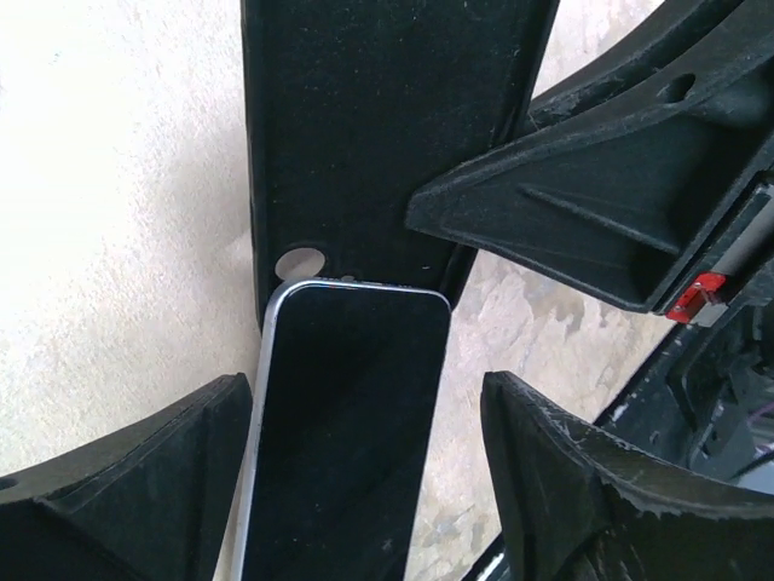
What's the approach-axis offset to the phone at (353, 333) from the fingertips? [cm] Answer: Around 2.8 centimetres to go.
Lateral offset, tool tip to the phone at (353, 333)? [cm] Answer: 0.6 centimetres left.
